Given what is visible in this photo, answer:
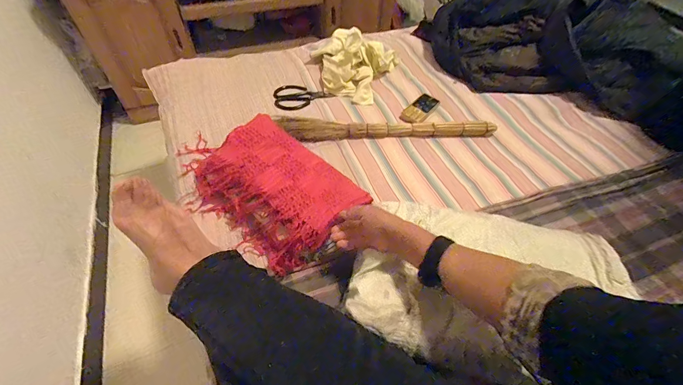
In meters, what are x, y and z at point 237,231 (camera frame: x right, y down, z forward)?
(-0.218, 0.083, 0.696)

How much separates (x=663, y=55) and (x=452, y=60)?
488 millimetres

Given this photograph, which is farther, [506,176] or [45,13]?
[45,13]

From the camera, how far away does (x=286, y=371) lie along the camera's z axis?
0.462 meters

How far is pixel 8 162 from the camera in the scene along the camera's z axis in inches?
40.23

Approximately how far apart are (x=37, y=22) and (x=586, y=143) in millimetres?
1870

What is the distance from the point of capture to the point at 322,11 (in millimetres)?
1455

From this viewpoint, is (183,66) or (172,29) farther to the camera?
(172,29)

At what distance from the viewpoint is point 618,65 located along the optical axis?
780mm

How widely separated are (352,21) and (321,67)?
659 mm

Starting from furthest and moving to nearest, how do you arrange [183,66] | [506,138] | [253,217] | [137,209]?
[183,66] → [506,138] → [253,217] → [137,209]

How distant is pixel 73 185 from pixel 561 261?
1498mm

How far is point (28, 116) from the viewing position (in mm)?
1137

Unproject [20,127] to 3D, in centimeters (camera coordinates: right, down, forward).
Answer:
(-106.3, -21.6, 109.6)

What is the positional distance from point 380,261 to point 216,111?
2.058ft

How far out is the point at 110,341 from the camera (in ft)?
3.130

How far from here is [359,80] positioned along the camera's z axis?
938 millimetres

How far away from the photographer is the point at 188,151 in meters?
0.808

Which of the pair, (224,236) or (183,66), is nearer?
(224,236)

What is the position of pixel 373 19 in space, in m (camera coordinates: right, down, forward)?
(0.146, -0.789, 1.513)

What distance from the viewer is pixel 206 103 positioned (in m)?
0.899

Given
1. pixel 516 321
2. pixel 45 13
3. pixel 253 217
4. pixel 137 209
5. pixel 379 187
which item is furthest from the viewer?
pixel 45 13

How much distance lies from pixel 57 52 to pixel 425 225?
1.563m
